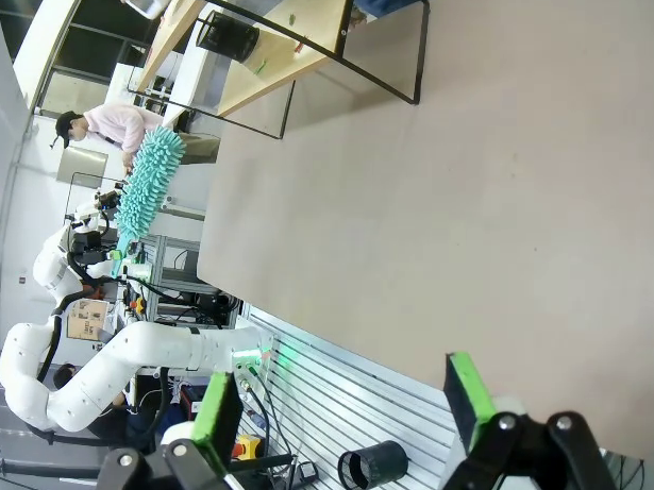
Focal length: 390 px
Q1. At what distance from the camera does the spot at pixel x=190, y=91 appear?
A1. ~1612 mm.

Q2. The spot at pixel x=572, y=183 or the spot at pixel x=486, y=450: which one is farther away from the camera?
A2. The spot at pixel x=572, y=183.

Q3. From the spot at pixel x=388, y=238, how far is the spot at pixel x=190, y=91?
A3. ~1474 mm.

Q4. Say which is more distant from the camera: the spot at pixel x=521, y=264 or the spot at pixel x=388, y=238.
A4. The spot at pixel x=388, y=238.

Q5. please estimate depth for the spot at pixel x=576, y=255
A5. ~324 mm.

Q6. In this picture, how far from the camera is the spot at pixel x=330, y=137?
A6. ~694 mm.

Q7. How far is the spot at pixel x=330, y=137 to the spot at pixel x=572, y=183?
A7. ~456 mm.

